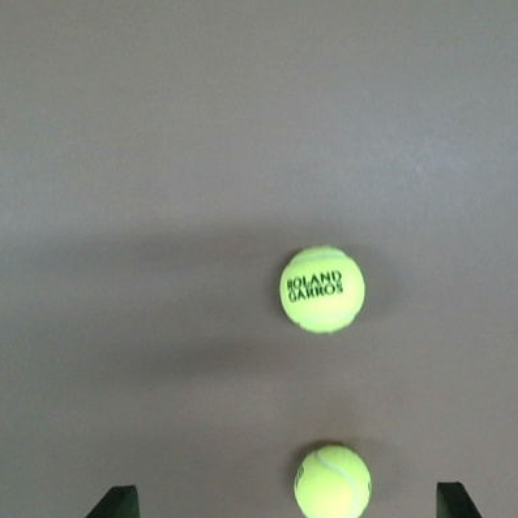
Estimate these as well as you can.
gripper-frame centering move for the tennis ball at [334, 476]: right: 2.4 centimetres, then down: 11.0 centimetres
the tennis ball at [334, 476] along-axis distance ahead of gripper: 24.7 centimetres
